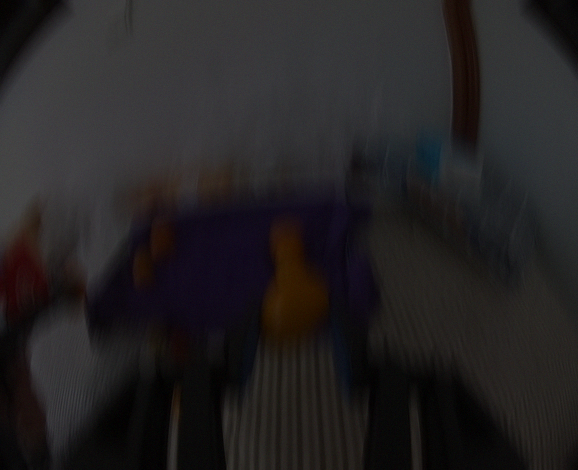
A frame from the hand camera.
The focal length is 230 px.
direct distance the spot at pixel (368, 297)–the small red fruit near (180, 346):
17.4 centimeters.
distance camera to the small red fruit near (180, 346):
17.6 centimeters.
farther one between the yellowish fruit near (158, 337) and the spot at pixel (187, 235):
The spot at pixel (187, 235).
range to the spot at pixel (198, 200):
36.5 centimeters.
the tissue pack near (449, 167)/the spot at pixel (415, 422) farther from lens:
The tissue pack near (449, 167).
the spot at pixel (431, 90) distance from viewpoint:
38.1 centimeters.
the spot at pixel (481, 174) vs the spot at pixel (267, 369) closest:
The spot at pixel (267, 369).
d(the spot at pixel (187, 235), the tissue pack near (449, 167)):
42.8 centimeters.
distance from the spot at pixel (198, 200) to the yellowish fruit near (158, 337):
24.1 centimeters.
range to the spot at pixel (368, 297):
18.1 centimeters.
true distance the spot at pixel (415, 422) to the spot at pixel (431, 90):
60.3 centimeters.
